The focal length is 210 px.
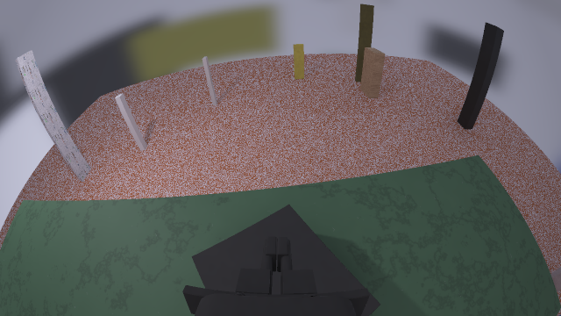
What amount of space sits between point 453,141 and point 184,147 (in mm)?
2902

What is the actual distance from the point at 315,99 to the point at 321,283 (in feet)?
8.094

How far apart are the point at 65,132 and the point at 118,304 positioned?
240.0cm

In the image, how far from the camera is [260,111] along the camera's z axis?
2.356 meters

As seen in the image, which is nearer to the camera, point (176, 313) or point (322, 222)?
point (176, 313)

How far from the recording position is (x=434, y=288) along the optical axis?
9.56 inches

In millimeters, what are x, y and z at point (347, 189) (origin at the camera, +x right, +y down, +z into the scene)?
(143, 66, 428)

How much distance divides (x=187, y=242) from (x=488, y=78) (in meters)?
3.007

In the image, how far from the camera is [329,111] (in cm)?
226.2

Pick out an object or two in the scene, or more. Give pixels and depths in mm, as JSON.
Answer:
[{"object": "box", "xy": [304, 254], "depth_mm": 256}]

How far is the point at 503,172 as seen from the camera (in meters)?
1.352

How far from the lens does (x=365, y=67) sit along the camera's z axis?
2.419 metres

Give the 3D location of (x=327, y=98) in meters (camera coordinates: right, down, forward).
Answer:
(0.587, -0.740, 2.505)

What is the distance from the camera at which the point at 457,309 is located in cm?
19.9

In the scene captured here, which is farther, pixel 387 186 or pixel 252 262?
pixel 387 186

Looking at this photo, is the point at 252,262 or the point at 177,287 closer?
the point at 252,262

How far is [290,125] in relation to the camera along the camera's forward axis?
2.102 meters

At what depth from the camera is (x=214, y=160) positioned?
1.776 m
